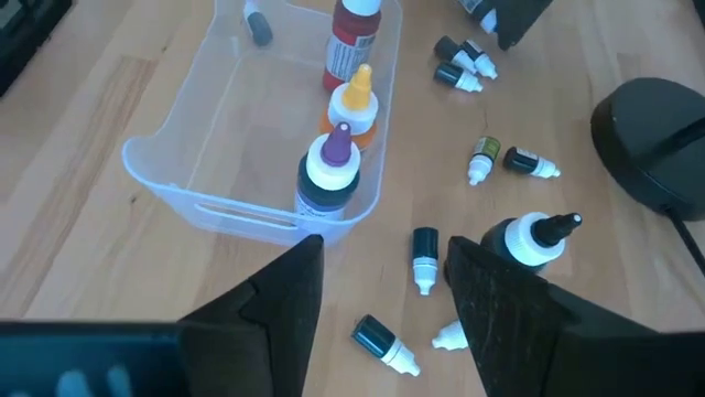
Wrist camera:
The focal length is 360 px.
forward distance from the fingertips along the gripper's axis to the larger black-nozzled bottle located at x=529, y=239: 7.4 centimeters
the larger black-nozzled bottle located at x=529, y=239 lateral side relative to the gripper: right
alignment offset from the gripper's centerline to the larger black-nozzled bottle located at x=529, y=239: right by 8.4 centimeters / down by 3.1 centimeters
